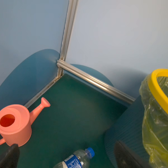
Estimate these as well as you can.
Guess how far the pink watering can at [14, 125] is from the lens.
Its depth is about 22.4 centimetres.
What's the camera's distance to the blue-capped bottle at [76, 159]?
28.5 centimetres, roughly.
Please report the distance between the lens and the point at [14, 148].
Its depth is about 6.9 centimetres.
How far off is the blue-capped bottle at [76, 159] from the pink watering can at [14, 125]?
Looks like 21.7 centimetres.
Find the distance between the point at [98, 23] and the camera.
The camera is 47.3 centimetres from the point at [98, 23].
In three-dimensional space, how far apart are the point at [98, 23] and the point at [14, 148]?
Best guess: 52.1 centimetres.
